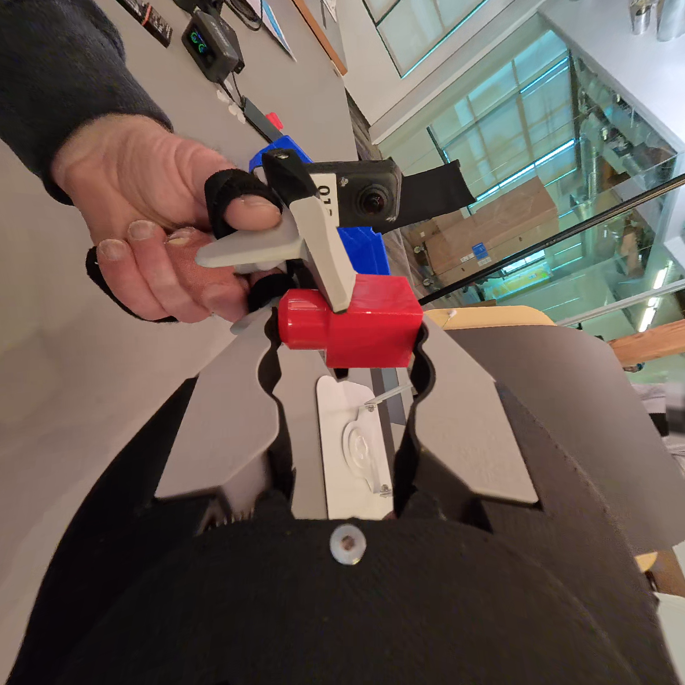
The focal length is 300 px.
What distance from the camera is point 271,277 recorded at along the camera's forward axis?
18.1 centimetres

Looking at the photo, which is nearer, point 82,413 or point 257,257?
point 257,257

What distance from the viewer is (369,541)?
0.051m

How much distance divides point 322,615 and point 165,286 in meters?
0.164

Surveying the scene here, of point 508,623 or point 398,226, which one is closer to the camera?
point 508,623

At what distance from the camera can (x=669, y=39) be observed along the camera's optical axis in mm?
2561

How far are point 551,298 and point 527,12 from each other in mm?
3684

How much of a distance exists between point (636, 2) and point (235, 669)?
4801mm

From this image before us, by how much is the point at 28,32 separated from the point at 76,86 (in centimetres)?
2.2

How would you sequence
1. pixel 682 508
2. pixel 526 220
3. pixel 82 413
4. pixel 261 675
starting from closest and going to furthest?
pixel 261 675, pixel 82 413, pixel 682 508, pixel 526 220

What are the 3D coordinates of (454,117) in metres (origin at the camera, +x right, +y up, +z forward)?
(1.741, 3.524, 4.547)

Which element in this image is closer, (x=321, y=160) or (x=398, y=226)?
(x=321, y=160)

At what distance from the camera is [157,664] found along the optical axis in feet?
0.126

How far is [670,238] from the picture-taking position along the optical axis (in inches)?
123.41

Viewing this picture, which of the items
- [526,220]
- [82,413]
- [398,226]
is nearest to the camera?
[82,413]

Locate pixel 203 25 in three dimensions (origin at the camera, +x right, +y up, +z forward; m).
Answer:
(-0.234, 0.537, 0.497)

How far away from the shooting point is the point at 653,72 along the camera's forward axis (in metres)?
2.583

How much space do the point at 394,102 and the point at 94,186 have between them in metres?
5.760

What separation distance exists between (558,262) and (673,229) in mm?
1836

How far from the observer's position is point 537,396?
389mm

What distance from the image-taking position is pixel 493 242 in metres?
3.488

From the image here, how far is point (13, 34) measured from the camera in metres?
0.136

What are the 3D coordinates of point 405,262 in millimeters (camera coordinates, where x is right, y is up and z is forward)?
(801, 1032, 3749)
